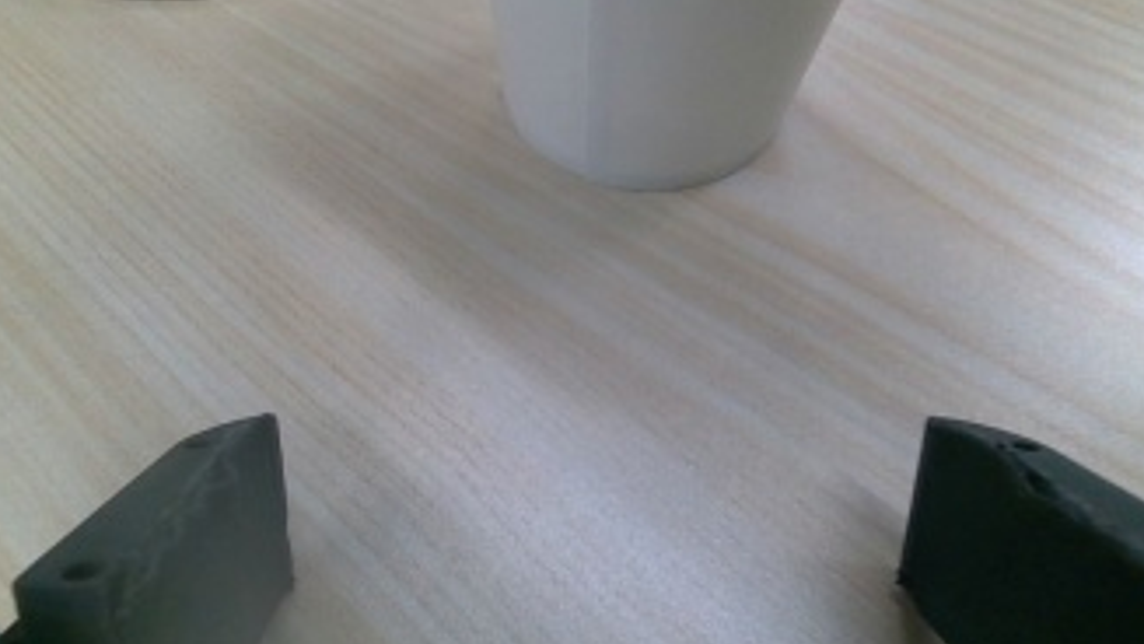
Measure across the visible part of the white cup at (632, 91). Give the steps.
Physical size ~ 5.1 cm
Opposite edges: (505, 91), (792, 91)
Size in the image = 792 - 505 = 287 px
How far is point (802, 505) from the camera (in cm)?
10.9
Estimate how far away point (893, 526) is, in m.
0.108
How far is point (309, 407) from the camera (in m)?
0.117
